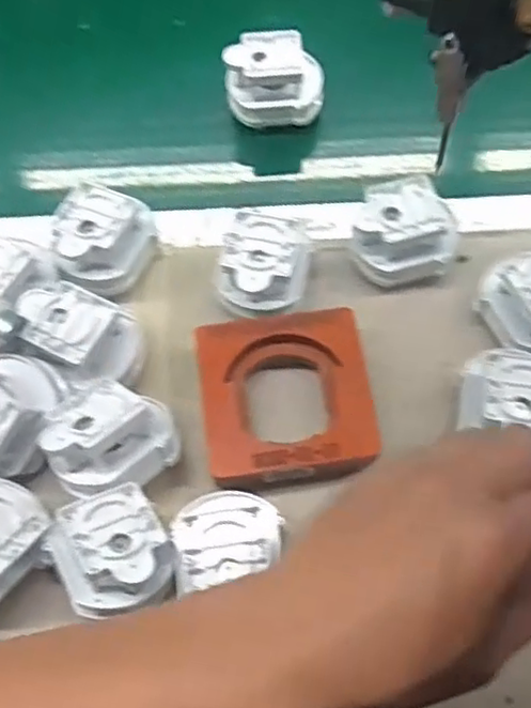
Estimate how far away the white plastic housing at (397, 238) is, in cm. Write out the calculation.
Edges: (405, 177), (405, 287)
Actual size ≈ 7.3 cm
Apparent size = 287 - 177 = 110 px
Focal length ≈ 700 px
Depth = focal length * actual size / apparent size = 700 * 7.3 / 110 = 46.5 cm
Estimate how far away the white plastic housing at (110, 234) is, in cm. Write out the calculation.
Edges: (54, 212), (151, 261)
Actual size ≈ 7.1 cm
Apparent size = sqrt((151 - 54)^2 + (261 - 212)^2) = 109 px
Depth = focal length * actual size / apparent size = 700 * 7.1 / 109 = 45.6 cm
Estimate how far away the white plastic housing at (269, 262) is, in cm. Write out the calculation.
Edges: (256, 210), (256, 316)
Actual size ≈ 6.8 cm
Apparent size = 316 - 210 = 106 px
Depth = focal length * actual size / apparent size = 700 * 6.8 / 106 = 44.9 cm
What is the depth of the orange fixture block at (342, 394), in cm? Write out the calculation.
Edges: (201, 407), (371, 385)
Actual size ≈ 10.4 cm
Apparent size = sqrt((371 - 201)^2 + (407 - 385)^2) = 171 px
Depth = focal length * actual size / apparent size = 700 * 10.4 / 171 = 42.6 cm
